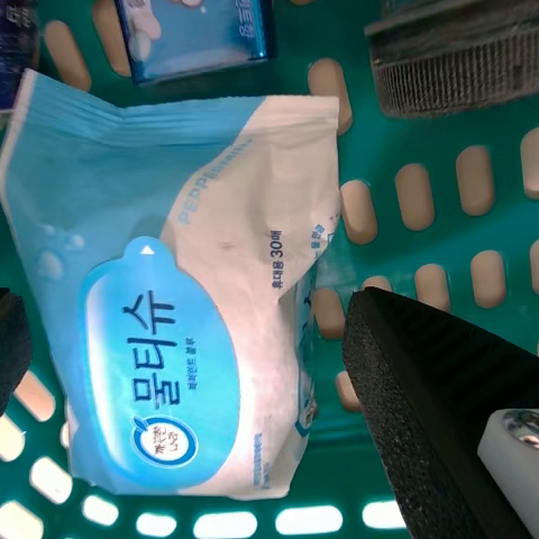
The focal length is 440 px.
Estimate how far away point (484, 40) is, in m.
0.073
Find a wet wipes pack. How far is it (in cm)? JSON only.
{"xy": [174, 224], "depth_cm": 10.5}
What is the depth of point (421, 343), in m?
0.091
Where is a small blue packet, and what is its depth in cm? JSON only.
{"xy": [176, 38], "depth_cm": 10.7}
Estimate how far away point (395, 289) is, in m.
0.152
